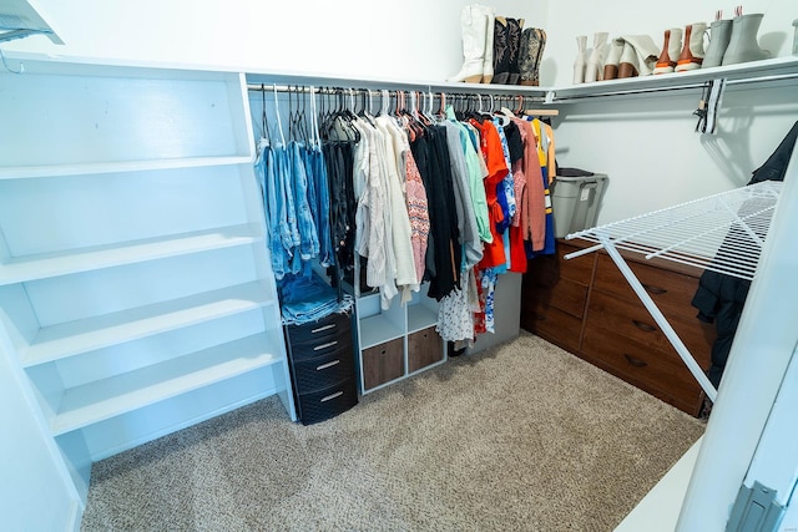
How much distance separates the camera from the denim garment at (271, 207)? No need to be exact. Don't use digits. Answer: one hundred seventy-one centimetres
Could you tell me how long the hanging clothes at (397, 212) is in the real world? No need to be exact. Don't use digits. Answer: seventy-eight centimetres
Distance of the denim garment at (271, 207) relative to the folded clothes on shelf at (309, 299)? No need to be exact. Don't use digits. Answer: fifty-one centimetres
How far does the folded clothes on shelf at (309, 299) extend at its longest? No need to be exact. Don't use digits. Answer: thirty-four centimetres
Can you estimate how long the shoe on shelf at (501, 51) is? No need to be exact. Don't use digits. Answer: thirty-five centimetres
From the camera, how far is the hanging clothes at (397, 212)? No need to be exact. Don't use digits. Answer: one hundred eighty centimetres
